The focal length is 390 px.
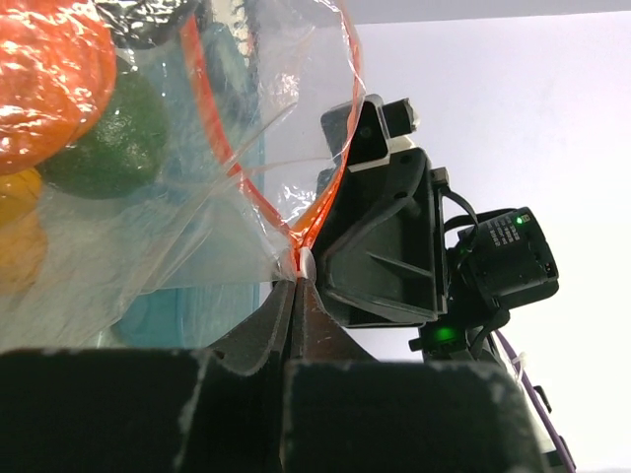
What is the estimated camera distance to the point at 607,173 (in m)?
0.762

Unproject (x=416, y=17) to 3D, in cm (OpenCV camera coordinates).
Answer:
(21.1, -45.8, 78.9)

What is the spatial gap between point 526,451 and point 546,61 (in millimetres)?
951

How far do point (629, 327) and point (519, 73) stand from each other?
21.95 inches

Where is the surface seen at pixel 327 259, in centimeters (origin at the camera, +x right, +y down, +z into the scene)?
(0.6, 0.8, 15.9)

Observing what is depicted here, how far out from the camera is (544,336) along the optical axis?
775mm

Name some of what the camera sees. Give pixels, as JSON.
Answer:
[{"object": "orange-red zipper", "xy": [237, 169]}]

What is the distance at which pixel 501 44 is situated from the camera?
0.784m

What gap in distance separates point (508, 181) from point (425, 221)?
664 mm

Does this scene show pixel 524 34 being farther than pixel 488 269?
Yes

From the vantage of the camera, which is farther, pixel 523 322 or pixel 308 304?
pixel 523 322

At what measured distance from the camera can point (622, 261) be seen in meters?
0.762

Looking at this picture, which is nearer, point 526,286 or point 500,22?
point 526,286

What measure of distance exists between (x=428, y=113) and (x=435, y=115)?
15mm

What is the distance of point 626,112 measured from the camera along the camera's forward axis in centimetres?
75.8

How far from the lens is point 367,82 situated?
81.5 centimetres

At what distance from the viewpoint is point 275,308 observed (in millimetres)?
106

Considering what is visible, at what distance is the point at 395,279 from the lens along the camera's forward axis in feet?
0.660
